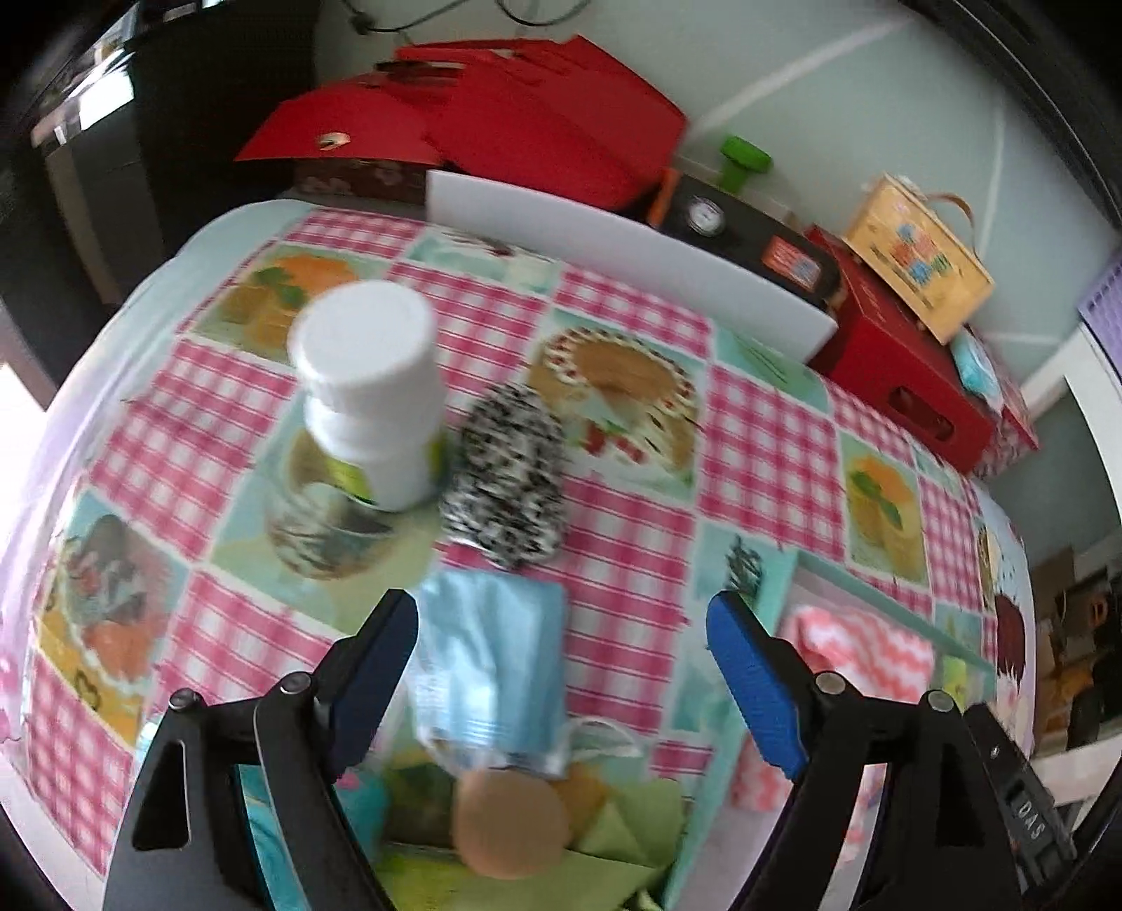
Question: Which of the black-and-white spotted fabric scrunchie at (509, 484) or the white-capped plastic bottle at (372, 393) could a straight wire from the camera reach using the shorter length?
Answer: the white-capped plastic bottle

Question: With focus locked on the white-capped plastic bottle at (372, 393), does the black-and-white spotted fabric scrunchie at (509, 484) sit in front of the focus or behind the focus?
Answer: behind the focus

